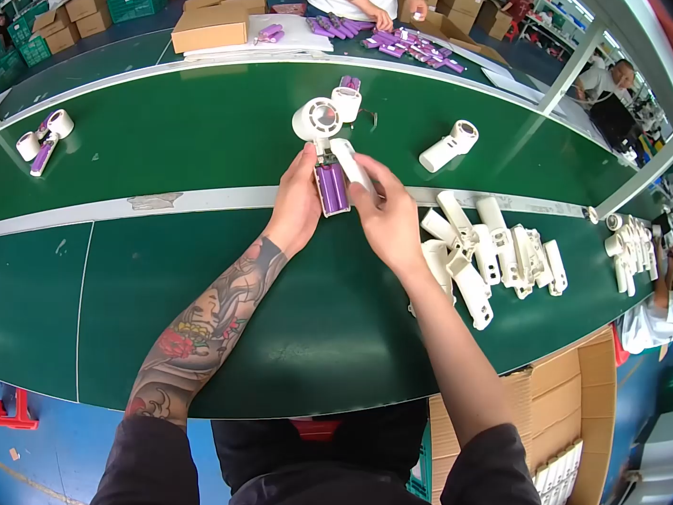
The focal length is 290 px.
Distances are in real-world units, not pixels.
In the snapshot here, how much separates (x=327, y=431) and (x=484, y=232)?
1.870ft

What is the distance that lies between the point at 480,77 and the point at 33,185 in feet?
4.298

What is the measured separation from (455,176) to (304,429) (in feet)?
3.399

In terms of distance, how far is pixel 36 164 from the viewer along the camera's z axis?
0.347 metres

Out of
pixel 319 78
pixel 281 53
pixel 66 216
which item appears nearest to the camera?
pixel 66 216

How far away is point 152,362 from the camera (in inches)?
9.78

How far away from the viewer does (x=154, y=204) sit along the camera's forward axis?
39.2cm

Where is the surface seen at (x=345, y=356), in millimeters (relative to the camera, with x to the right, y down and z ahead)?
(14, 136, 369)

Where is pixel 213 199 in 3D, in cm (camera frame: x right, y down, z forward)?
(-18.8, -8.3, 41.5)

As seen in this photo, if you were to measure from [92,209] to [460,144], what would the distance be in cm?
70.5

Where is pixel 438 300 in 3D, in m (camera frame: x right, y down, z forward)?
(0.119, 0.054, 0.321)

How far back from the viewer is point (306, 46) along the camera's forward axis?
634 mm

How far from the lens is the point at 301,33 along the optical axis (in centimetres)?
65.9

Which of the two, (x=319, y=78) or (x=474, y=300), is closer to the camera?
(x=474, y=300)

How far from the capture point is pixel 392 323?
42.5 cm

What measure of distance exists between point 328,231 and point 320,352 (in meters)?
0.170

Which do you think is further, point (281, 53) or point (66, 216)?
point (281, 53)

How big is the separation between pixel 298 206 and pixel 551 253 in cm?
52.2

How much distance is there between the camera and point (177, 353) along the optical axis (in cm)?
25.9

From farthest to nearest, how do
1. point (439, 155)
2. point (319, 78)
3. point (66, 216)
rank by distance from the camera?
point (319, 78), point (439, 155), point (66, 216)

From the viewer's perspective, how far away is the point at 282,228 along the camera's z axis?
35.0 centimetres

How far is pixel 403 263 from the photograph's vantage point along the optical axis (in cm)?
32.6

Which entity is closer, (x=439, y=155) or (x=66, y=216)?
(x=66, y=216)
